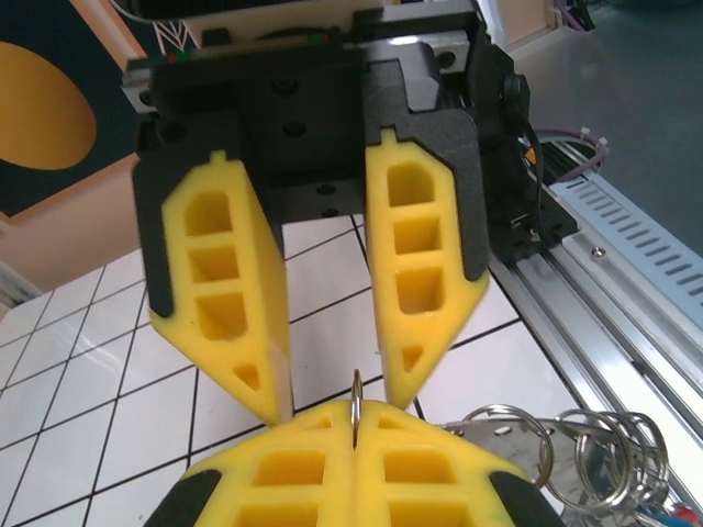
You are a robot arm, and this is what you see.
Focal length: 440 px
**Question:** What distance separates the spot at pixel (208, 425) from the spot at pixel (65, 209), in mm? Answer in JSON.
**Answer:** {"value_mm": 526}

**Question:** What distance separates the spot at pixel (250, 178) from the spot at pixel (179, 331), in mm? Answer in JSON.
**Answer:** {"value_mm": 41}

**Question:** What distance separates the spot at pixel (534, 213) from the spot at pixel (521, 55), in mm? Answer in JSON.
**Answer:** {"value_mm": 366}

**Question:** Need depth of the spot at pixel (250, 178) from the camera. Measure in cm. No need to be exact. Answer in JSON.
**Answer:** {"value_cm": 11}

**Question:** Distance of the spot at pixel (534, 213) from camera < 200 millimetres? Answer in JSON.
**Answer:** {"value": false}

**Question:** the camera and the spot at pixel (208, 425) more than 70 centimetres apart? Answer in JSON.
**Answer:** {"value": false}

